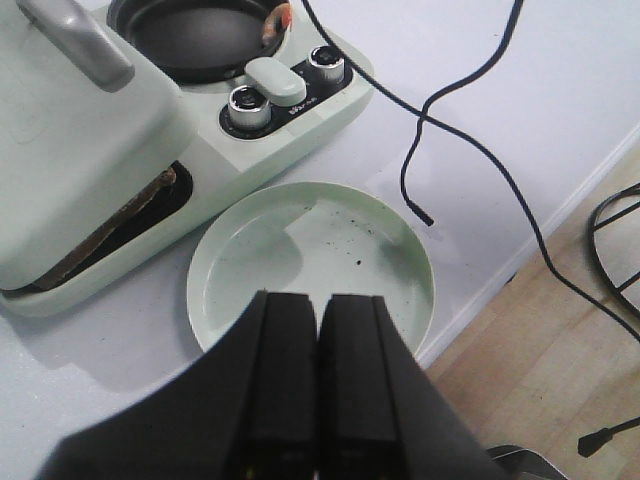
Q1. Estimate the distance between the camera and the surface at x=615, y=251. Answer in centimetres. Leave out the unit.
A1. 133.9

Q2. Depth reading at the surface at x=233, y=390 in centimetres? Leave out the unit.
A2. 7.6

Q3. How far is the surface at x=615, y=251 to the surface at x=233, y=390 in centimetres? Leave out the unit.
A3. 150.2

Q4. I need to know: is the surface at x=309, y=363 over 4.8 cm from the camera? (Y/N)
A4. Y

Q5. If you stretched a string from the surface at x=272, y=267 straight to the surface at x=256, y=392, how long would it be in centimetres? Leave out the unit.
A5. 31.1

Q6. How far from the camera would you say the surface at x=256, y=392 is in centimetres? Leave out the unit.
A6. 7.9

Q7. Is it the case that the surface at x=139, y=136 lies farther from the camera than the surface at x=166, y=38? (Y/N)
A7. N

